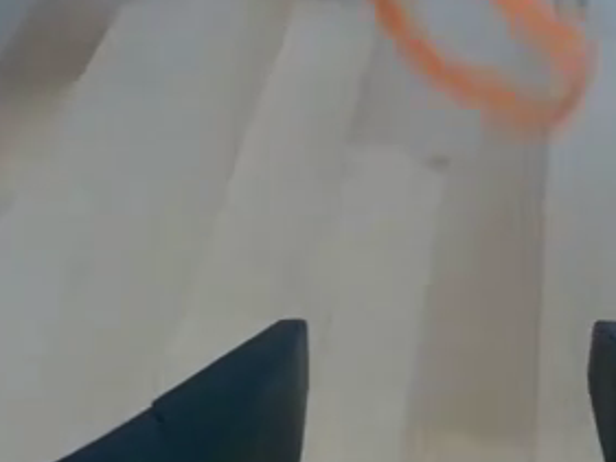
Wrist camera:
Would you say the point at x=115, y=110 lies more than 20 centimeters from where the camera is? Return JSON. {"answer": true}
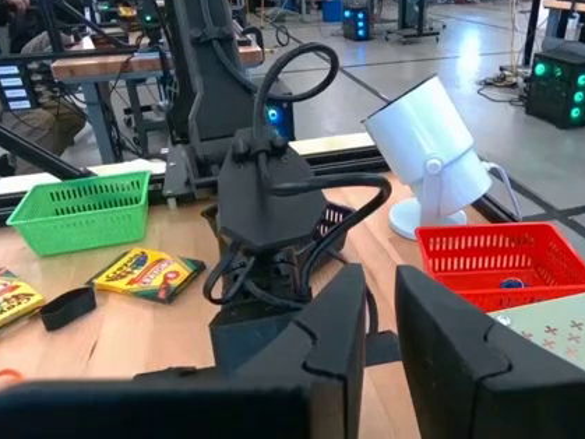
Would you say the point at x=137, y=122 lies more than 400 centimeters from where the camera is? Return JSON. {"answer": false}
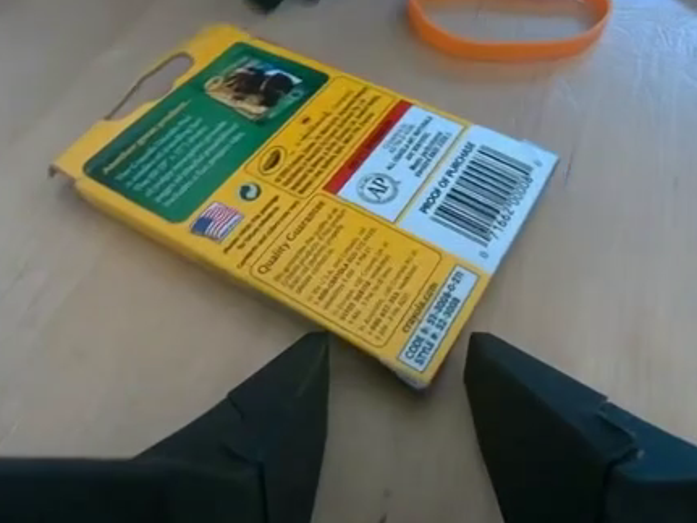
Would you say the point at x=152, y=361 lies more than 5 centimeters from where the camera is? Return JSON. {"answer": true}
